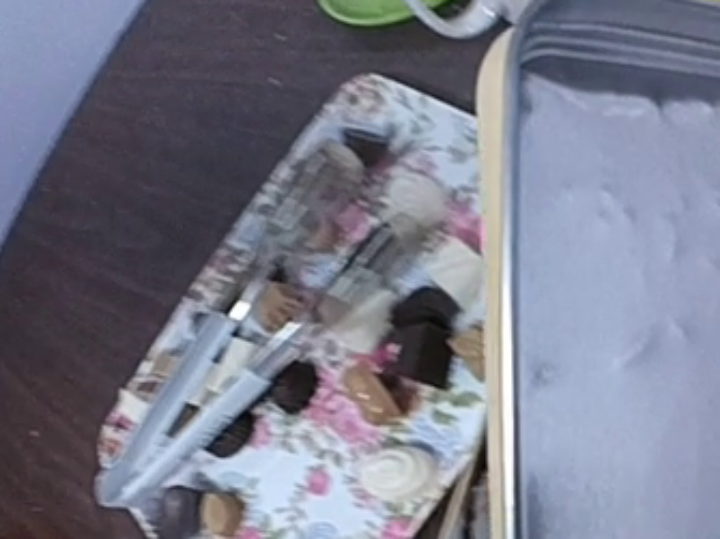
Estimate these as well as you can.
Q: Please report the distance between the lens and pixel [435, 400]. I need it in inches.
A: Approx. 13.5 inches
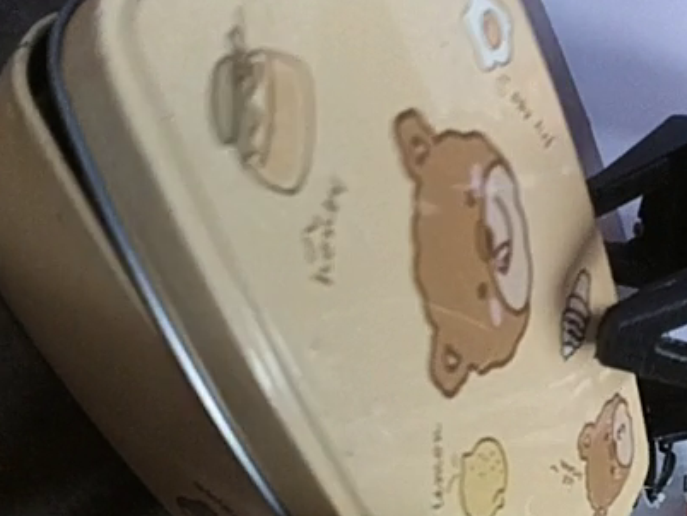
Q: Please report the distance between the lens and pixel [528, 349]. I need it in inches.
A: Approx. 4.9 inches
